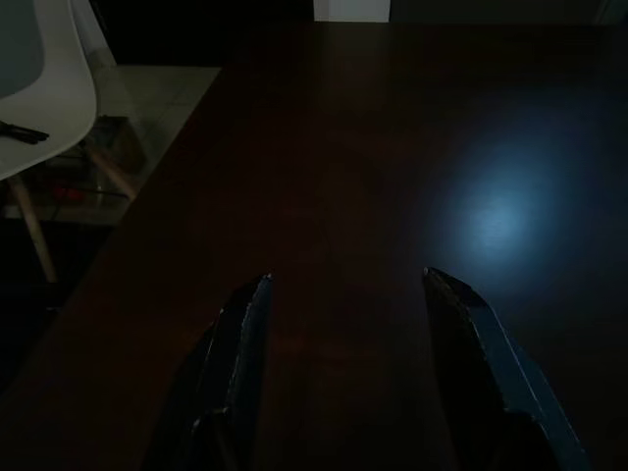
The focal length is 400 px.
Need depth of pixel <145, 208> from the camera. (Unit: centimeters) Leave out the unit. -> 29.7
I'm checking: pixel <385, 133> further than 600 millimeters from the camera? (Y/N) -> N.
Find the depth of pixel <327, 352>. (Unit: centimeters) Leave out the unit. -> 21.2
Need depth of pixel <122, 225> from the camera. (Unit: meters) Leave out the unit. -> 0.286
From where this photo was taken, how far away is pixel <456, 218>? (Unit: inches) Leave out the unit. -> 10.8
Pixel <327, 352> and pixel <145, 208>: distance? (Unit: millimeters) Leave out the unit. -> 178
